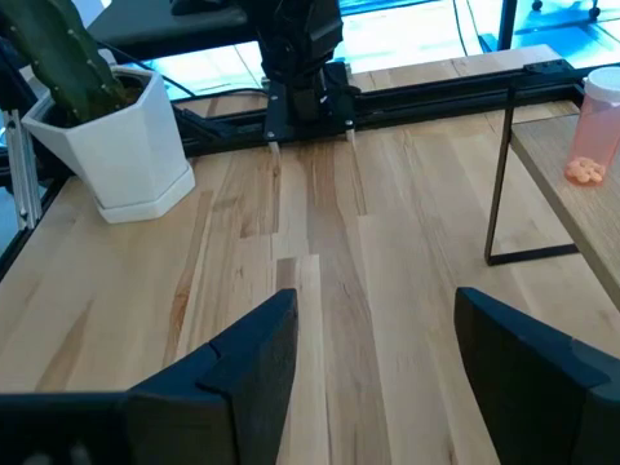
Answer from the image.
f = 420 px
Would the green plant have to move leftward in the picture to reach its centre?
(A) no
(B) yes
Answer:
(A)
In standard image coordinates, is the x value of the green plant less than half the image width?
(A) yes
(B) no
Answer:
(A)
